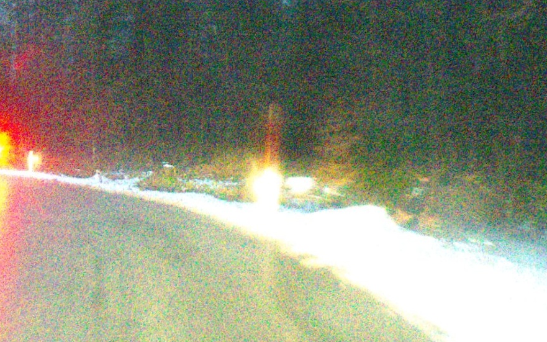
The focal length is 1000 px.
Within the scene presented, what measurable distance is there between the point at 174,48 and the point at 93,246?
182ft

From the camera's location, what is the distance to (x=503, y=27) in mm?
20392

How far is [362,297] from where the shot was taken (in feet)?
33.2

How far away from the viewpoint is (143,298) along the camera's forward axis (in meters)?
9.85

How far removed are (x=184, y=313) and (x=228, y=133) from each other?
132 feet

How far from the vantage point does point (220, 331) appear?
8130 mm

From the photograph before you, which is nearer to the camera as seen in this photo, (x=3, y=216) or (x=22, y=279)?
(x=22, y=279)

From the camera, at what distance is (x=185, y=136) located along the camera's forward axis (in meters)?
63.3

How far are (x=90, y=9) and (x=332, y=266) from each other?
117 feet

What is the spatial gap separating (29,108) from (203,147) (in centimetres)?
1518

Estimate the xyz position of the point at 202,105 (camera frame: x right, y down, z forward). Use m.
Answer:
(-4.64, -4.09, 65.64)

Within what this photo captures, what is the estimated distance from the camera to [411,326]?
28.7ft

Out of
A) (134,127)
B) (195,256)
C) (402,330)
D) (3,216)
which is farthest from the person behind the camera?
(134,127)

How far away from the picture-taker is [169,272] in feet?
38.4

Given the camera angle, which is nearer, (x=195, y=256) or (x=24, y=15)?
(x=195, y=256)

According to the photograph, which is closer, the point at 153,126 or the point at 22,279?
the point at 22,279

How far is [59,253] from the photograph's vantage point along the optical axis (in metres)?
13.7

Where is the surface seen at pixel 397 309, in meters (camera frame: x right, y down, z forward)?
(1.15, 1.23, 9.45)

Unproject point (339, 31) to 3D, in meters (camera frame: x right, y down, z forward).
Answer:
(1.90, -3.88, 29.34)

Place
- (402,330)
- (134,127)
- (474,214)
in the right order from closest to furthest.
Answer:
(402,330)
(474,214)
(134,127)

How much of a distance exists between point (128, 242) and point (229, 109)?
3395 centimetres

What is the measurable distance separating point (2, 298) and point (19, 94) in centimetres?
6236

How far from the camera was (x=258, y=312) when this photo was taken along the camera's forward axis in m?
9.17
